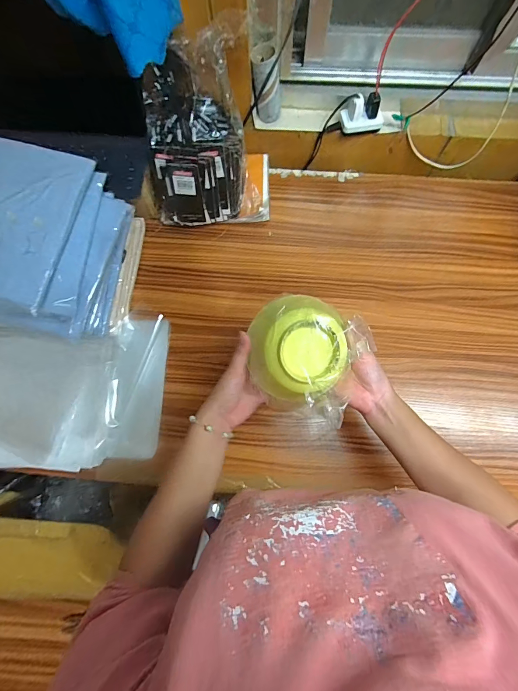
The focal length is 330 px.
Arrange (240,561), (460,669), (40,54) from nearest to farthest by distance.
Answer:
(460,669), (240,561), (40,54)

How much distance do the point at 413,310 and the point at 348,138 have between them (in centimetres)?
34.9

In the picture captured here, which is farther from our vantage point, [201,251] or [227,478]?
[201,251]

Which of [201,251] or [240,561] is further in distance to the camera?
[201,251]

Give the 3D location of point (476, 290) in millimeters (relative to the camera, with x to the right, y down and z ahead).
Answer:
(383, -97, 587)

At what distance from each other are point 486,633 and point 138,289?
0.605 metres

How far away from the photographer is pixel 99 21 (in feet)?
1.189

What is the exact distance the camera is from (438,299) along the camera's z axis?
0.587 m

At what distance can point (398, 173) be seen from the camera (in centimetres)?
66.7

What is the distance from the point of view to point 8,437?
1.682 ft

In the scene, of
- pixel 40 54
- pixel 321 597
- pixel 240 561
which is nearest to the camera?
pixel 321 597

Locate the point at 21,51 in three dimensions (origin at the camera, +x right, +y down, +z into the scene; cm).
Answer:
(-38.9, -48.2, 54.5)

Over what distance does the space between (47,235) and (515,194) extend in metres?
0.798

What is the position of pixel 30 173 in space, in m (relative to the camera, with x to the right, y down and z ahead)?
(-0.284, -0.213, 0.413)

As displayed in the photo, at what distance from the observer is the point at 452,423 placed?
1.775 feet

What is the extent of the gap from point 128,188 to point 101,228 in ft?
0.325

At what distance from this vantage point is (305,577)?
227 mm

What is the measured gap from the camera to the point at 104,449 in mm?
529

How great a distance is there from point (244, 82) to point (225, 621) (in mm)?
672

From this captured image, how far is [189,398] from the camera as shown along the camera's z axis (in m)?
0.562

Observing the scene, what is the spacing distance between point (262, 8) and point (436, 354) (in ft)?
1.905

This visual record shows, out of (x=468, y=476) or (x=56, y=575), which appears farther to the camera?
(x=56, y=575)

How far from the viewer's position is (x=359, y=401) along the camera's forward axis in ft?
1.418
